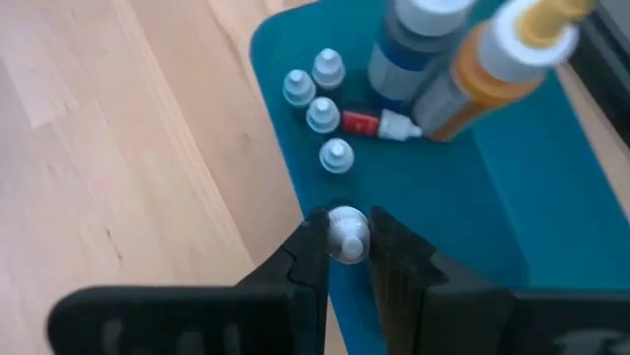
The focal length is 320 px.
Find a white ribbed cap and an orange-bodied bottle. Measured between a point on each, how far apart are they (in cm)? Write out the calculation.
White ribbed cap: pixel (431, 18), depth ~ 11.9 cm
Orange-bodied bottle: pixel (517, 44), depth ~ 11.0 cm
Difference in the image plane ~ 3.0 cm
Depth difference = 11.9 - 11.0 = 0.9 cm
Distance = sqrt(difference in the image plane**2 + depth difference**2) = sqrt(3.0**2 + 0.9**2) = 3.1 cm
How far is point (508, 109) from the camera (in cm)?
19.6
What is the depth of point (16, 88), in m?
0.212
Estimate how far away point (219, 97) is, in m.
0.208
